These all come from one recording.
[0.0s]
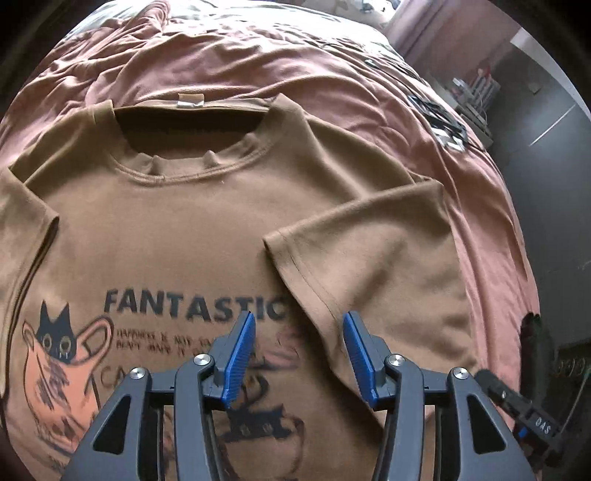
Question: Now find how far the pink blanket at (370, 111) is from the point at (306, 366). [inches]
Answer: 10.4

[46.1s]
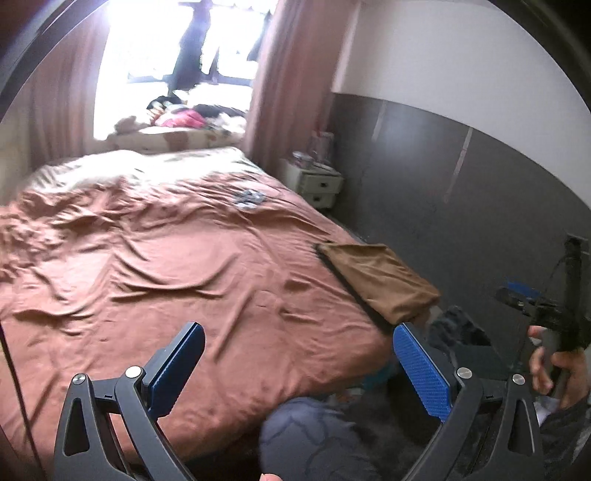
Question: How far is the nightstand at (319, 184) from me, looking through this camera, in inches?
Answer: 66.8

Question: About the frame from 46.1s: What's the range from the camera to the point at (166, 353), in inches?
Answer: 3.1

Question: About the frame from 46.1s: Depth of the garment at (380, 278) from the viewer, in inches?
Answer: 24.3

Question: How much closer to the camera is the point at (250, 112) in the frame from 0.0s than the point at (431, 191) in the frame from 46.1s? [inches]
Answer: 40.6

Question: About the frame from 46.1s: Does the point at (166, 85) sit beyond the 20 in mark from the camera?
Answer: Yep

